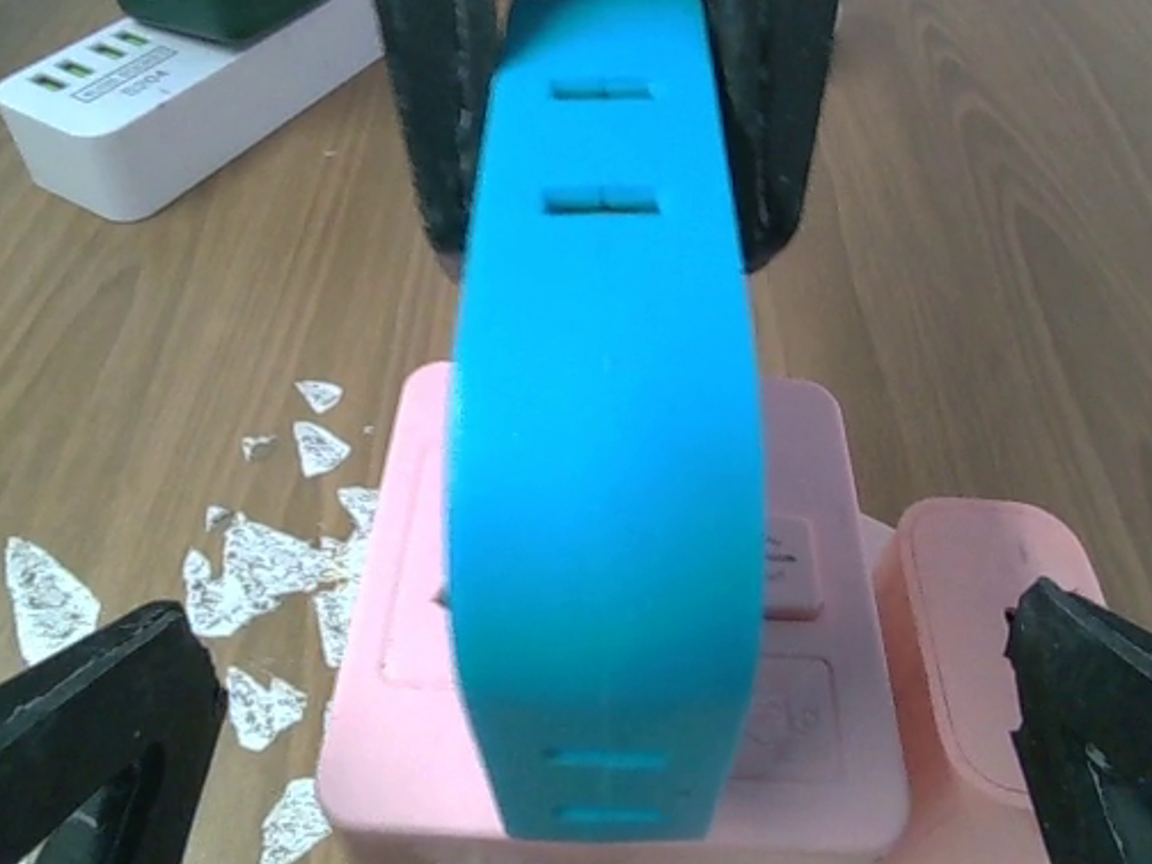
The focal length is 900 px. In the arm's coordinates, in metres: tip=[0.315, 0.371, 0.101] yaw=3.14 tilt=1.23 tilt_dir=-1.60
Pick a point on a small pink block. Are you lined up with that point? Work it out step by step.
Small pink block: pixel (816, 803)
Going straight down, the gripper lands at: (612, 650)
Gap right in the picture ≈ 0.020 m
Gap up in the picture ≈ -0.015 m
Picture right, in the arm's axes = (cos(yaw), sin(yaw)) = (cos(3.14), sin(3.14)) = (-1.000, 0.002)
Picture up, in the arm's axes = (-sin(yaw), cos(yaw)) = (-0.002, -1.000)
Move = gap right × picture right + gap up × picture up = 0.020 × (-1.000, 0.002) + (-0.015) × (-0.002, -1.000) = (-0.020, 0.015) m
Target = tip + move = (0.315, 0.371) + (-0.020, 0.015) = (0.295, 0.386) m
Length of the move = √((-0.020)² + 0.015²) = 0.025 m
Lined up (within 0.02 m)? 0.025 ≥ 0.02, so no
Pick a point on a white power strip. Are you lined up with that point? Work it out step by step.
White power strip: pixel (124, 120)
Going straight down, the gripper lands at: (612, 650)
Gap right in the picture ≈ -0.133 m
Gap up in the picture ≈ 0.179 m
Picture right, in the arm's axes = (cos(yaw), sin(yaw)) = (cos(3.14), sin(3.14)) = (-1.000, 0.002)
Picture up, in the arm's axes = (-sin(yaw), cos(yaw)) = (-0.002, -1.000)
Move = gap right × picture right + gap up × picture up = -0.133 × (-1.000, 0.002) + 0.179 × (-0.002, -1.000) = (0.133, -0.179) m
Target = tip + move = (0.315, 0.371) + (0.133, -0.179) = (0.448, 0.192) m
Length of the move = √(0.133² + (-0.179)²) = 0.223 m
Lined up (within 0.02 m)? 0.223 ≥ 0.02, so no
